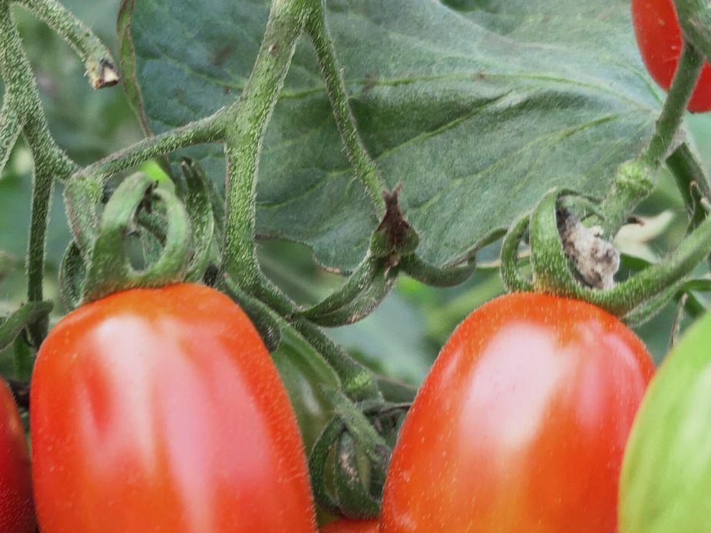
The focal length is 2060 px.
which one closer to camera, the red tomato @ <175, 504> or the tomato leaf @ <406, 85>?
1) the red tomato
2) the tomato leaf
1) the red tomato

Give the depth of pixel <380, 105> relative to the camera.
1) 9.6cm
2) 27.8cm
3) 16.3cm
4) 47.3cm
2) 27.8cm

In this picture, how far from the camera is pixel <287, 184>?
1) 28.0cm
2) 16.8cm
1) 28.0cm

Give the 3D distance separating the red tomato @ <175, 504> and the tomato leaf @ <406, 85>.
1) 8.5cm
2) 2.0cm
3) 5.2cm
4) 3.2cm
1) 8.5cm

What depth would a depth sensor at the camera report for pixel <416, 111>?
1) 56.4cm
2) 115.0cm
3) 27.6cm
4) 234.6cm
3) 27.6cm

In three-dimensional space, how far apart are pixel <376, 47> and pixel <287, 184>?
1) 4.9cm
2) 23.7cm
3) 2.2cm
4) 10.8cm
3) 2.2cm

I'd like the distance from the camera to pixel <376, 47>.
1) 28.1cm
2) 13.1cm
3) 6.1cm
4) 60.4cm
1) 28.1cm

